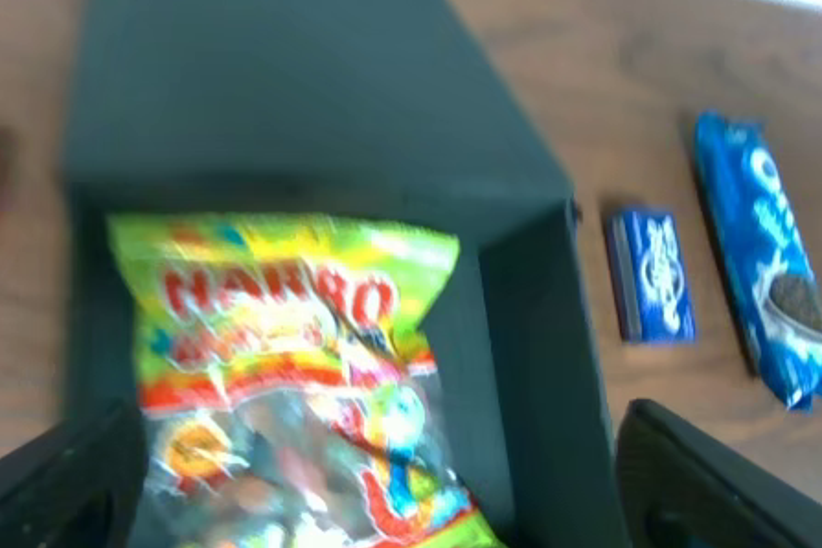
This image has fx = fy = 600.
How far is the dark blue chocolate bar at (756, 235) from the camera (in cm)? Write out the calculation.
Physical size ≈ 18.8 cm
Edge pixels: (718, 115), (810, 405)
Size in pixels = √((810 - 718)² + (405 - 115)²) = 304 px
Depth = focal length × physical size / size in pixels = 600 × 18.8 / 304 = 37.1 cm
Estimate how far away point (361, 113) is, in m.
0.252
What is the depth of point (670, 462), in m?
0.079
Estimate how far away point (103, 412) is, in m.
0.085
